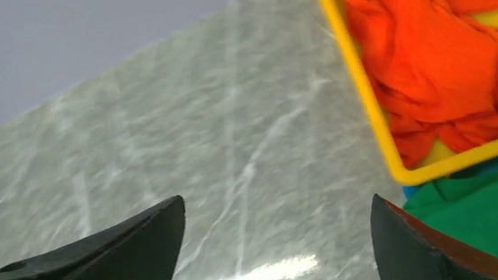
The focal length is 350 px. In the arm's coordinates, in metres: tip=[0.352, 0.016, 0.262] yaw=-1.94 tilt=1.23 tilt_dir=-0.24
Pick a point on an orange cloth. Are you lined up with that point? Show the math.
Orange cloth: pixel (453, 81)
Going straight down, the gripper lands at: (366, 252)
Offset right in the picture ≈ 0.103 m
Offset up in the picture ≈ 0.159 m
Picture right, in the arm's axes = (cos(yaw), sin(yaw)) = (cos(-1.94), sin(-1.94)) = (-0.361, -0.933)
Picture up, in the arm's axes = (-sin(yaw), cos(yaw)) = (0.933, -0.361)
Move = offset right · picture right + offset up · picture up = 0.103 · (-0.361, -0.933) + 0.159 · (0.933, -0.361) = (0.111, -0.153) m
New position = tip + move = (0.352, 0.016) + (0.111, -0.153) = (0.463, -0.137) m
Length of the move = √(0.111² + (-0.153)²) = 0.189 m
Lined up (within 0.02 m)? 0.189 ≥ 0.02, so no
